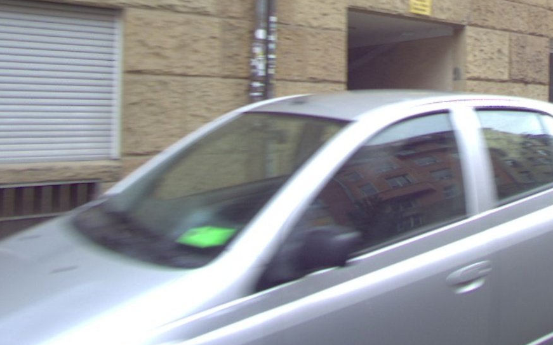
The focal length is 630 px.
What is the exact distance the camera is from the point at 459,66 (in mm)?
8898

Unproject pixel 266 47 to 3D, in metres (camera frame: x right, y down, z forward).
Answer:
(-0.11, -1.33, 6.99)

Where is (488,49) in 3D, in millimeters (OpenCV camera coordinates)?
(3156, -1742, 8946)

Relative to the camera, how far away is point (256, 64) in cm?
686

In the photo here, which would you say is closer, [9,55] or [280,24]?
[9,55]

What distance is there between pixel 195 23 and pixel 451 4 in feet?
12.7

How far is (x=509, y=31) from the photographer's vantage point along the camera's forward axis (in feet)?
30.1

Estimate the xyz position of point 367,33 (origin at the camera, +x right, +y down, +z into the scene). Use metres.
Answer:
(1.55, -2.29, 10.54)

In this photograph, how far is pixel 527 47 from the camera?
9.41m

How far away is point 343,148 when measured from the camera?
141 inches

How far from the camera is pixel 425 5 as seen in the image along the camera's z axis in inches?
321

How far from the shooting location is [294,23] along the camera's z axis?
7.18 m

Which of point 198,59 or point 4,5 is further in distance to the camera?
point 198,59

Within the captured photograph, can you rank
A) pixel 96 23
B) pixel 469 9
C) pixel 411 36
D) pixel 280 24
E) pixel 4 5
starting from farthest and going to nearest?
pixel 411 36, pixel 469 9, pixel 280 24, pixel 96 23, pixel 4 5

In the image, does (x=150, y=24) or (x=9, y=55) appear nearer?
(x=9, y=55)

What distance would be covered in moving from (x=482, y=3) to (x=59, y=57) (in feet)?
19.0

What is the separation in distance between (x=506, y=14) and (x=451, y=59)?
1.15m

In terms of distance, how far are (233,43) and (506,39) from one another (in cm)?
465

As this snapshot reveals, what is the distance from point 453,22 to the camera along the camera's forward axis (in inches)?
346

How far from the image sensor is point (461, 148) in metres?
3.95

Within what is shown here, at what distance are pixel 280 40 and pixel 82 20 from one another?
2.05m

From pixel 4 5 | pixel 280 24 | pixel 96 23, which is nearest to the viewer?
pixel 4 5

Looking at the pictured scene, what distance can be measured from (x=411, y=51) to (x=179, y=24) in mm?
4542
